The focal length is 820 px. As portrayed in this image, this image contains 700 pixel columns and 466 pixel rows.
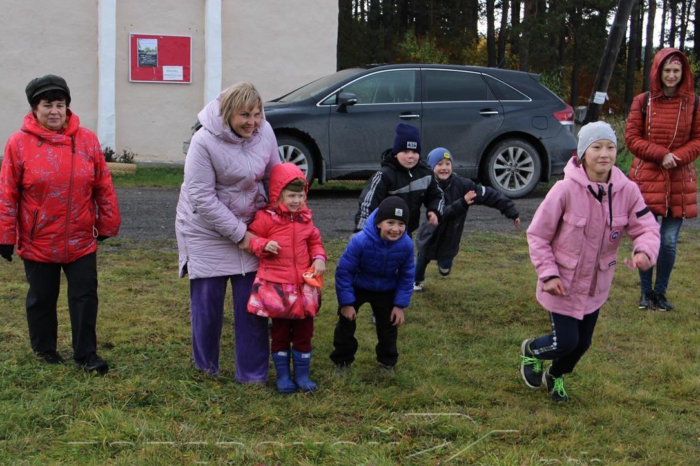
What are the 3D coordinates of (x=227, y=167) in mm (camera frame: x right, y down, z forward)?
(-653, -351, 4332)

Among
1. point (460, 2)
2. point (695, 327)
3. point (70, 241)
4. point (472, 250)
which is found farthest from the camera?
point (460, 2)

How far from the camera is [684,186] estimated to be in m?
6.31

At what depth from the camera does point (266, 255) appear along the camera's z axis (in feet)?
14.3

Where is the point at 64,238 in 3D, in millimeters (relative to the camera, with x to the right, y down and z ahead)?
(-1572, 30, 4463)

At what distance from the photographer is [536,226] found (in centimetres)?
431

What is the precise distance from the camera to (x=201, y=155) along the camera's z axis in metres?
4.29

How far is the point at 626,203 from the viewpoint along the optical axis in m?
4.33

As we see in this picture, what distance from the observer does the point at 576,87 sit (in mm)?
37998

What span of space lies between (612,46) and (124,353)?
30.1 ft

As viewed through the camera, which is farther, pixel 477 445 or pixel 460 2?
pixel 460 2

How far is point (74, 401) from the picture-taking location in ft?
13.4

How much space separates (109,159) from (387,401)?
1089cm

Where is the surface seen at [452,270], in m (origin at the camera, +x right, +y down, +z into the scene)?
(0.94, 0.35, 7.52)

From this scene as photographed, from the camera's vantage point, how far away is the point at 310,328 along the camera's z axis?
14.9ft

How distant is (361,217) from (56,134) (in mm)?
2064

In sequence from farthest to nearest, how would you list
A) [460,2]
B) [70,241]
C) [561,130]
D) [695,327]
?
1. [460,2]
2. [561,130]
3. [695,327]
4. [70,241]

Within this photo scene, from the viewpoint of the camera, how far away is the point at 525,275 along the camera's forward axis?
24.3ft

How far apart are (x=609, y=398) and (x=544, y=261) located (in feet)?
3.08

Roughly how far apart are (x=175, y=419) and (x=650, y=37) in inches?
1273

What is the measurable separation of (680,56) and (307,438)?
164 inches

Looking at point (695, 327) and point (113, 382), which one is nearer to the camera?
point (113, 382)

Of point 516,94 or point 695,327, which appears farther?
point 516,94
